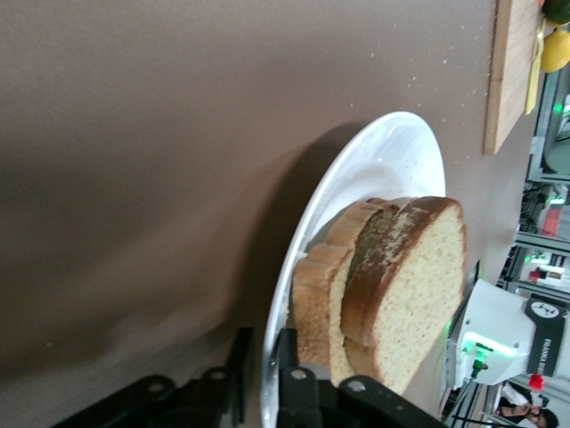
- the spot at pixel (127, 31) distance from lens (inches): 4
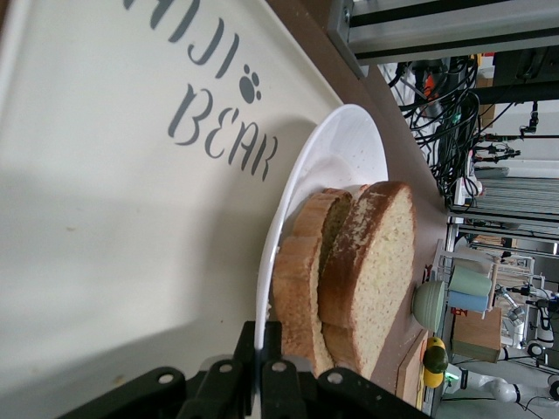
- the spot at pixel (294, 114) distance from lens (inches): 9
